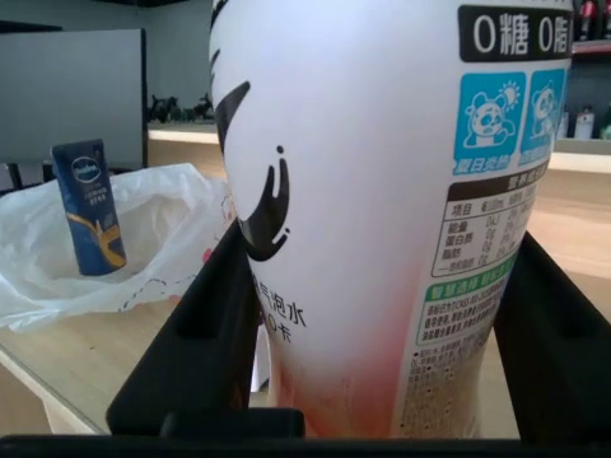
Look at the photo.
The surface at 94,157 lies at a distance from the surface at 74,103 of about 46.0 cm.
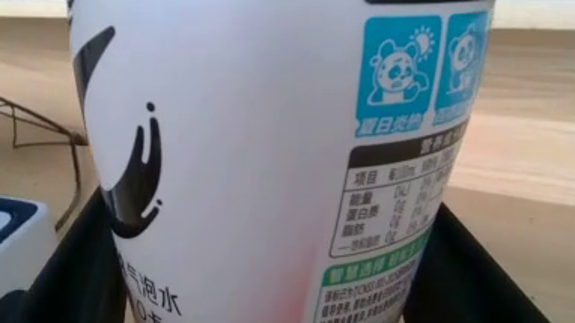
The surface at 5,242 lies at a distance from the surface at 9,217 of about 3.2 cm.
